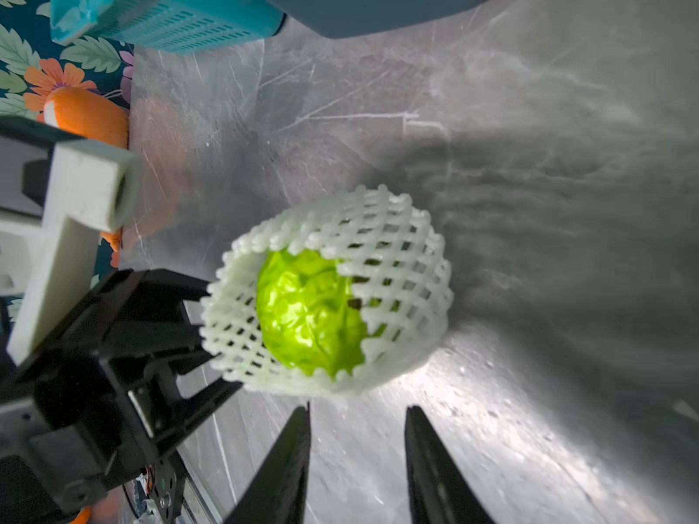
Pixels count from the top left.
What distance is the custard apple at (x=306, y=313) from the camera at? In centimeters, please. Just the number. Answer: 10.2
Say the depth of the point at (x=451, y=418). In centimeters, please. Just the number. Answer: 14.1
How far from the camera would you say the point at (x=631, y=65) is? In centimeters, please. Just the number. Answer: 10.0
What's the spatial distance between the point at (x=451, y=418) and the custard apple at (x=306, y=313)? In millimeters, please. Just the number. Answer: 90
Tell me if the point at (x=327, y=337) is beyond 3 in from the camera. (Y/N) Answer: Y
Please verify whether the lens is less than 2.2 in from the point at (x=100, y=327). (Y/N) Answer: N
